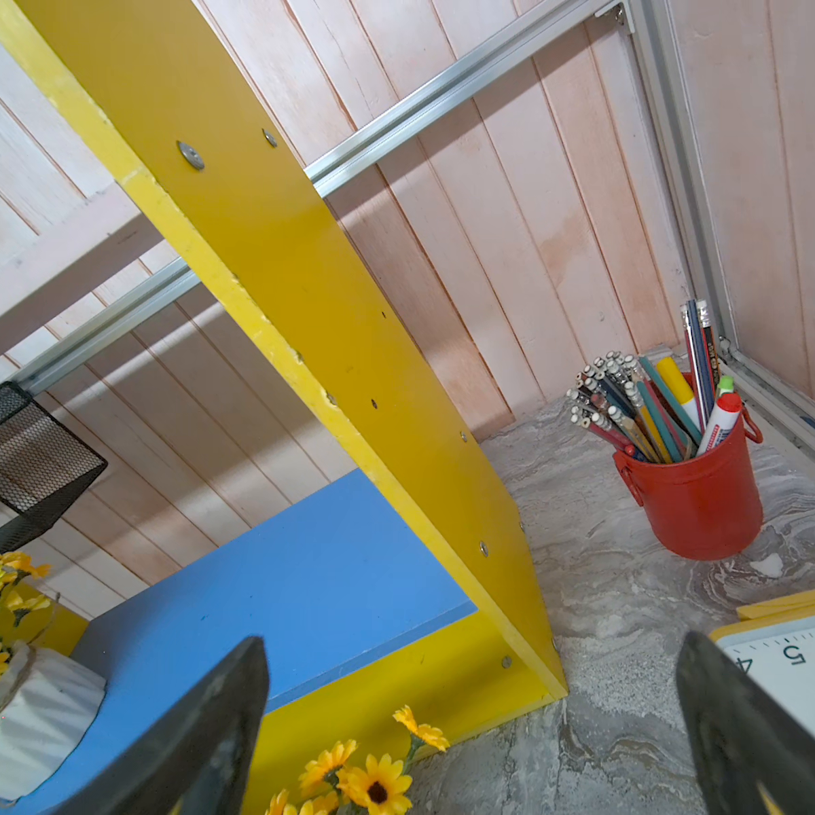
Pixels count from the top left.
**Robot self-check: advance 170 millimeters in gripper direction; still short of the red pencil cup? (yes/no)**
Yes

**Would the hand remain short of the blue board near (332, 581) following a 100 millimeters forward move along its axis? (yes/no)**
Yes

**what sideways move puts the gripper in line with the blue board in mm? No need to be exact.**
122 to the left

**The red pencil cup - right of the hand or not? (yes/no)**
Yes

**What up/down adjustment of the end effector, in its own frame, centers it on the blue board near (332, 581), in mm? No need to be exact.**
206 down

